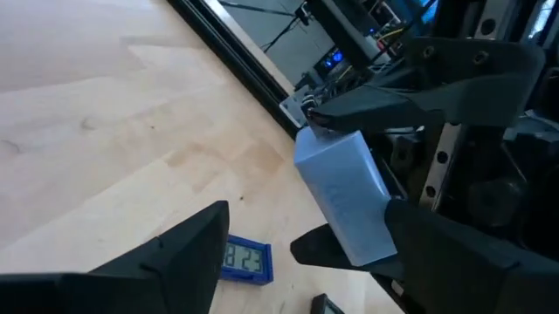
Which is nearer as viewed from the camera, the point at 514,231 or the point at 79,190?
the point at 514,231

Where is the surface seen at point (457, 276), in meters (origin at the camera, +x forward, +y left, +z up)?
(0.071, -0.044, -0.030)

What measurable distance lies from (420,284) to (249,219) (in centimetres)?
21.7

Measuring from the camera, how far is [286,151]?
1.388 feet

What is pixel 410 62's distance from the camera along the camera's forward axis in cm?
13.7

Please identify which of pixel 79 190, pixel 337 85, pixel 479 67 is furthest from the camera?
pixel 337 85

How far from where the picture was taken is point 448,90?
0.11 metres

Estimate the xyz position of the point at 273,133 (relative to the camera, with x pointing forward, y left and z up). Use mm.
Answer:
(429, 12, 41)

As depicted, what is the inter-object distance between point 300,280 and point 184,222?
9.22 inches

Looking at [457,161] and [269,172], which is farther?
[269,172]

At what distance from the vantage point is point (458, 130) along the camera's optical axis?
0.431ft

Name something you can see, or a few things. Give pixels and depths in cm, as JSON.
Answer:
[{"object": "block", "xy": [345, 196], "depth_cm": 11.1}]

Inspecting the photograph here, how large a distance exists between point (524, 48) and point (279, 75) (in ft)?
1.68

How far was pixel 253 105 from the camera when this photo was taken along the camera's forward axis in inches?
17.17

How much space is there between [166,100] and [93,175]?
125 millimetres

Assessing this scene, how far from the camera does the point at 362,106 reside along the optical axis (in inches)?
4.17

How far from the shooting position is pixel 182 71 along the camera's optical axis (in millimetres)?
355

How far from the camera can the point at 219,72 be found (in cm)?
41.9
